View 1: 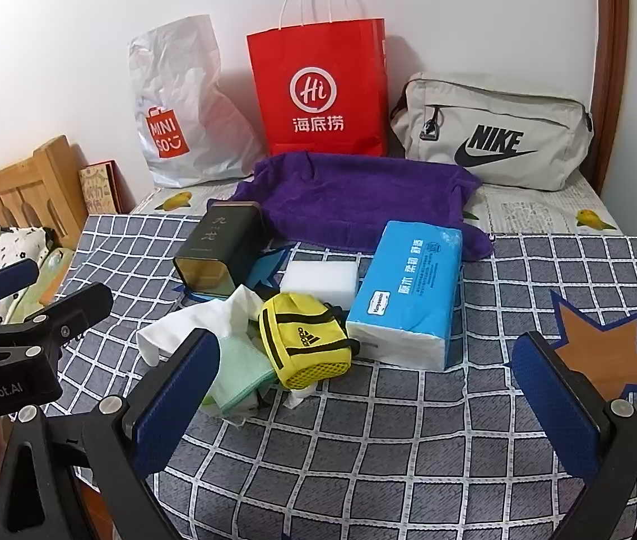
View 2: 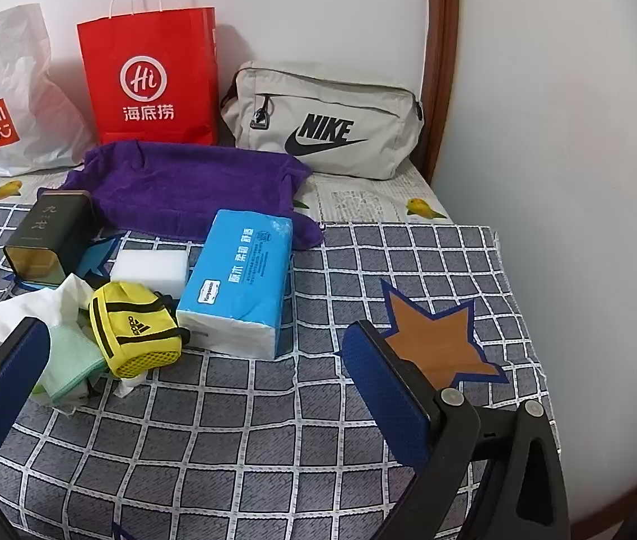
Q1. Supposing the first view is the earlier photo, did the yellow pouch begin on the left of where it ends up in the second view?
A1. no

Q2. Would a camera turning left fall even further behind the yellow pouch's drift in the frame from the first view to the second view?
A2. no

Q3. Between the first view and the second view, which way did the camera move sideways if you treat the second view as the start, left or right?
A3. left

